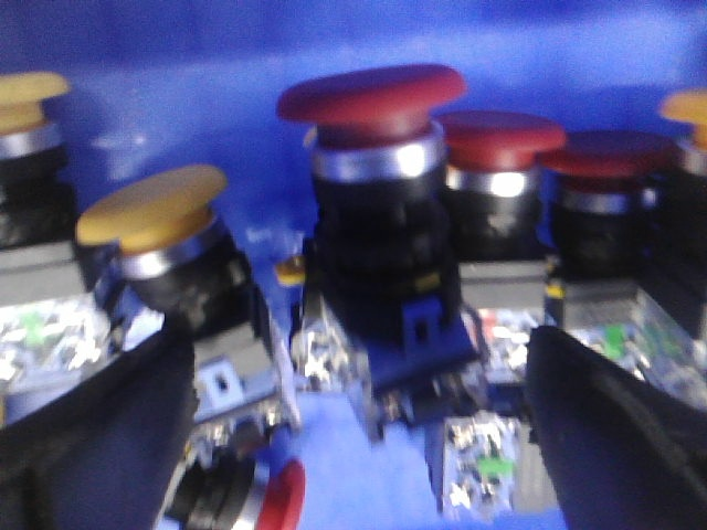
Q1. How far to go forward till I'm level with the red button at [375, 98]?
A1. approximately 0.6 in

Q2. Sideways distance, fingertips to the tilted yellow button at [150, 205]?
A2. 1.8 in to the left

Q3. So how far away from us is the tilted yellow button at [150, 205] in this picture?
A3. approximately 4.8 in

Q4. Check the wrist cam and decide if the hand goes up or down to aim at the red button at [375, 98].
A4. up

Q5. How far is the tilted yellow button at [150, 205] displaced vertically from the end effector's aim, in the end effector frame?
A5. 1.4 in up

